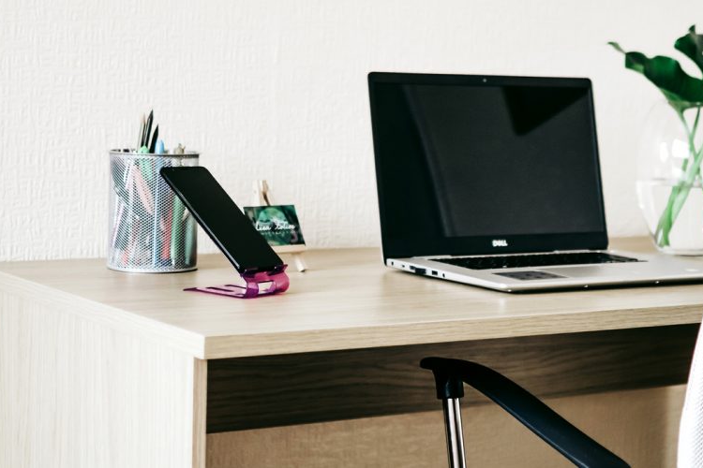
What's the physical length of the pink phone stand in metres? Just the number. 0.1
What is the distance between the camera and the laptop in metres? Just the number. 1.9
Do you think the laptop keyboard or the smartphone is closer to the camera? smartphone
Which object is longer along its longest side, the smartphone or the laptop keyboard? laptop keyboard
checking depth order, the pink phone stand or the glass vase nearer the camera? pink phone stand
How far apart are the smartphone near 221,219 and the glass vase near 693,175 in real space, point to point in metres? Just the number. 0.7
